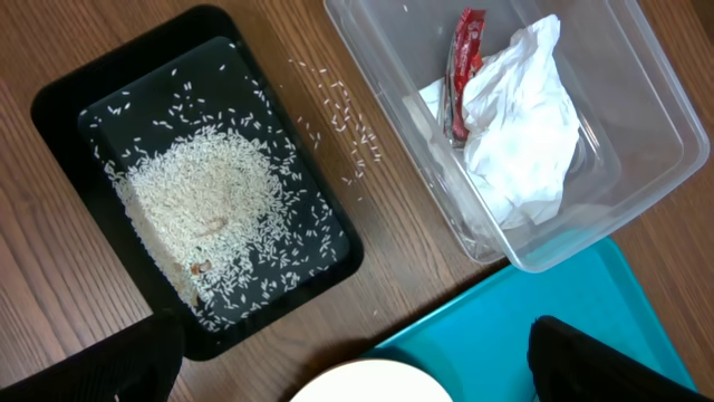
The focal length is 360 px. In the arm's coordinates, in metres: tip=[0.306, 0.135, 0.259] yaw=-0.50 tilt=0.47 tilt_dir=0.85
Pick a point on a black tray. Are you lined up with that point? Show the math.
Black tray: at (199, 34)
Spot straight below the gripper: (327, 237)
Error right in the picture ≈ -0.121 m
Error up in the picture ≈ 0.188 m
Picture right, in the arm's axes = (cos(yaw), sin(yaw)) = (cos(-0.50), sin(-0.50)) = (0.878, -0.479)
Picture up, in the arm's axes = (-sin(yaw), cos(yaw)) = (0.479, 0.878)
Move = error right · picture right + error up · picture up = -0.121 · (0.878, -0.479) + 0.188 · (0.479, 0.878) = (-0.016, 0.223) m
Goal = tip + move = (0.306, 0.135) + (-0.016, 0.223) = (0.290, 0.358) m
Distance to move = √((-0.016)² + 0.223²) = 0.224 m
Lined up (within 0.02 m)? 0.224 ≥ 0.02, so no
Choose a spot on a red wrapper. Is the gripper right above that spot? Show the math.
Red wrapper: at (464, 57)
Spot straight below the gripper: (327, 237)
Error right in the picture ≈ 0.126 m
Error up in the picture ≈ 0.174 m
Picture right, in the arm's axes = (cos(yaw), sin(yaw)) = (cos(-0.50), sin(-0.50)) = (0.878, -0.479)
Picture up, in the arm's axes = (-sin(yaw), cos(yaw)) = (0.479, 0.878)
Move = error right · picture right + error up · picture up = 0.126 · (0.878, -0.479) + 0.174 · (0.479, 0.878) = (0.194, 0.092) m
Goal = tip + move = (0.306, 0.135) + (0.194, 0.092) = (0.500, 0.227) m
Distance to move = √(0.194² + 0.092²) = 0.215 m
Lined up (within 0.02 m)? 0.215 ≥ 0.02, so no
